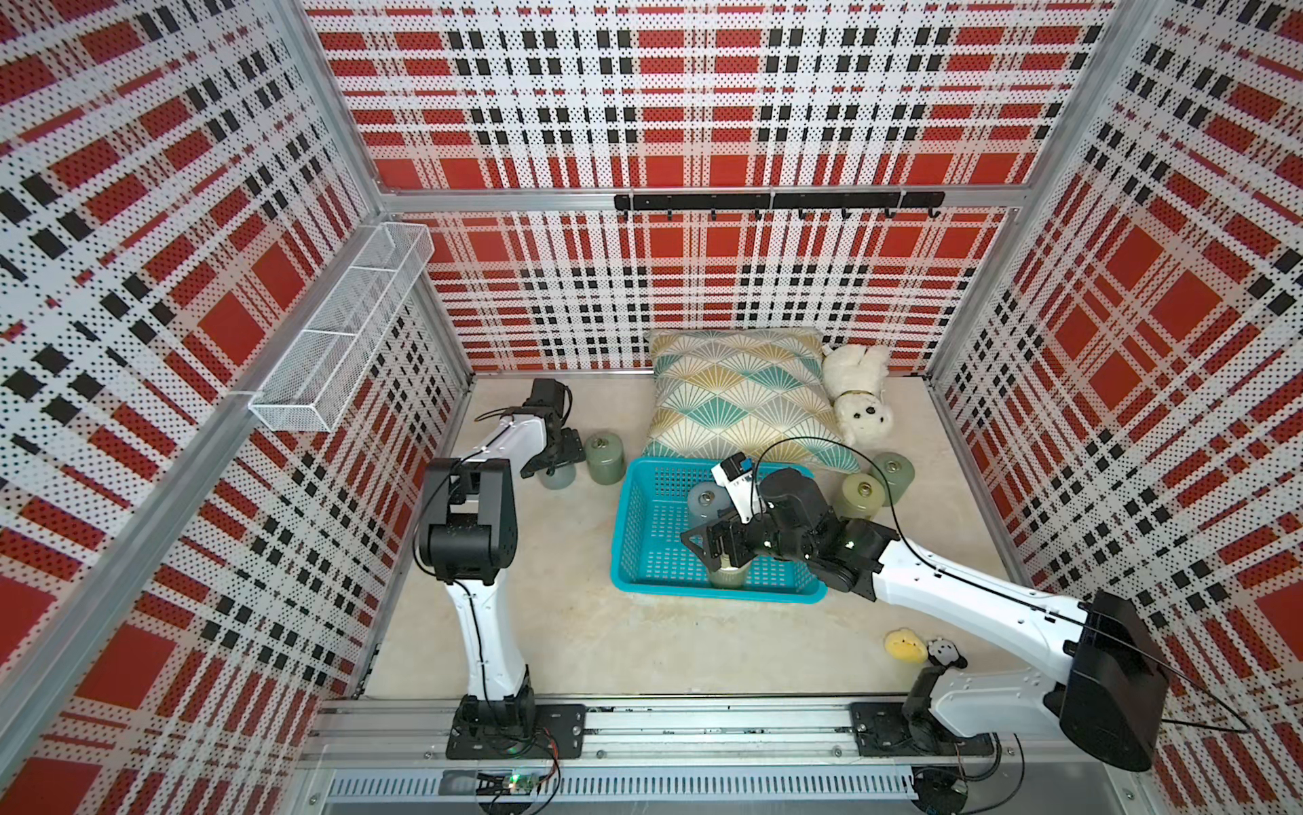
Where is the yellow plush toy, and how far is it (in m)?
(903, 642), 0.811 m
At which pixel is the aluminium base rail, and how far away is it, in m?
(615, 727), 0.768 m
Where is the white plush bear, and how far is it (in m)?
(855, 378), 1.103 m
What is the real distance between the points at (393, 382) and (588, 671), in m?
0.667
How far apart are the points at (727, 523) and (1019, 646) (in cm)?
33.8
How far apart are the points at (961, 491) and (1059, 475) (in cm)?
18.7
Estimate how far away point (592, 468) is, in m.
1.011
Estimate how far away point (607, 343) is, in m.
1.246
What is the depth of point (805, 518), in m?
0.586
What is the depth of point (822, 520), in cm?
60.0
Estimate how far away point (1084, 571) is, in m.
0.829
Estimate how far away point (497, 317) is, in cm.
116.2
